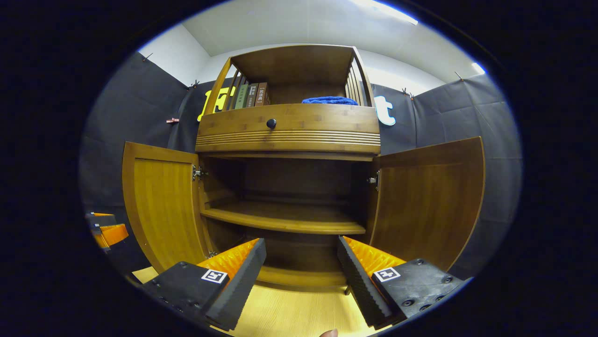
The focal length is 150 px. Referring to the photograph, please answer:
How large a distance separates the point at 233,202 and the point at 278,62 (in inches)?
31.33

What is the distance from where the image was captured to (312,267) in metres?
0.564

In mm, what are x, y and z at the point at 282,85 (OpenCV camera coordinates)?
(-106, -596, 771)

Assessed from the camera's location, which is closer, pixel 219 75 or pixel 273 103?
pixel 219 75

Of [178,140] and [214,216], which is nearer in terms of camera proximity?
[214,216]

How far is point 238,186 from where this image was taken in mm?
707

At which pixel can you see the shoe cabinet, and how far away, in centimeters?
(287, 126), 36.6 centimeters

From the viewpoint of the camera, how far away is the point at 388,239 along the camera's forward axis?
0.856 feet

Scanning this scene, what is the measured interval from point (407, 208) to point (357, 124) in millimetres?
259

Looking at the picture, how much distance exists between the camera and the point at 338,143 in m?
0.352

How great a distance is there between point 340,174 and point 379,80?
1076 mm

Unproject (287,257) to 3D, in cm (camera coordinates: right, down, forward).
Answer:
(-6.7, 49.1, 64.7)

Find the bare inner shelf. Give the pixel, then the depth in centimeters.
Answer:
[285, 219], 48.1 centimeters

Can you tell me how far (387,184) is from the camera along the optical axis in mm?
301

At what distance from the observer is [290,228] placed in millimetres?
403

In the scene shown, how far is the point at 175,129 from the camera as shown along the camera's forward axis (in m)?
0.745

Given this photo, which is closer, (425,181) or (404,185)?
(425,181)

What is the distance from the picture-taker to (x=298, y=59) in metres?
0.522

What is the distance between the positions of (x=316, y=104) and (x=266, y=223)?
0.417 metres
